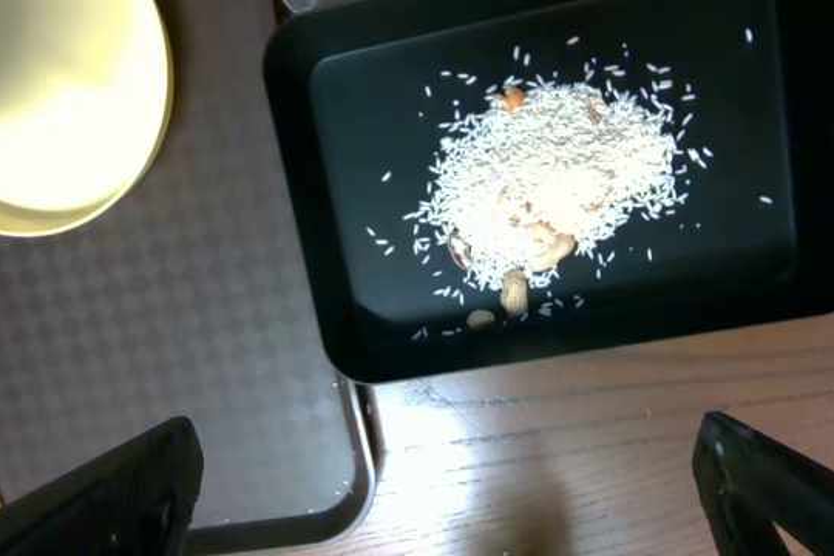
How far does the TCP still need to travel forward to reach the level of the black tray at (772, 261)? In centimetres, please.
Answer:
Approx. 18.3 cm.
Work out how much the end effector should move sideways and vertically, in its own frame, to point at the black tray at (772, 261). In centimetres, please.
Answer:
Right by 18.4 cm; down by 3.6 cm.
